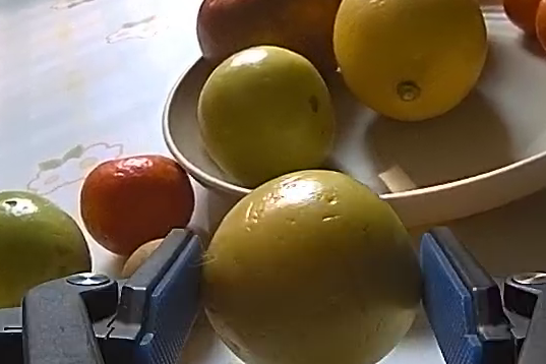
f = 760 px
Prompt: In comparison with the yellow-green fruit at <309, 276>, is the beige bowl at <536, 119> positioned left or right in the photo?
Response: Right.

Prompt: Is the yellow-green fruit at <309, 276> over 67 millimetres across? Answer yes or no.
Response: No.

Prompt: The yellow-green fruit at <309, 276> won't move. To reach it, does the beige bowl at <536, 119> go up or down in the image?
Response: Down.

Prompt: Judging by depth from the camera, is the beige bowl at <536, 119> closer or farther than the yellow-green fruit at <309, 276>?
Response: Farther.

